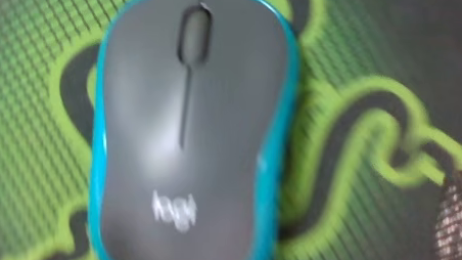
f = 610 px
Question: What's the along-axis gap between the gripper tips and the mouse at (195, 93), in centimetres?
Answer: 5.2

